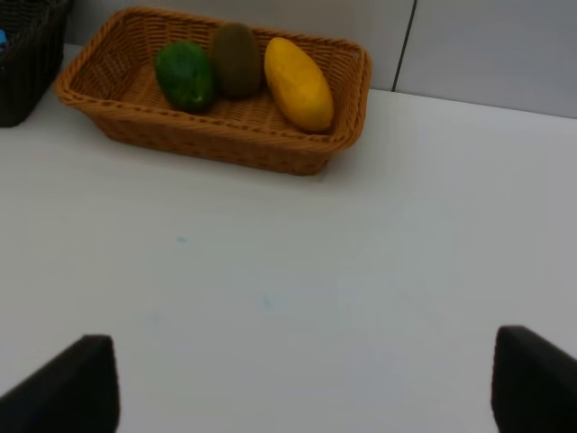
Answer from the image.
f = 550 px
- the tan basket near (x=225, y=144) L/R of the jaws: left
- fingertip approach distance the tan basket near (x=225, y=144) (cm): 42.5
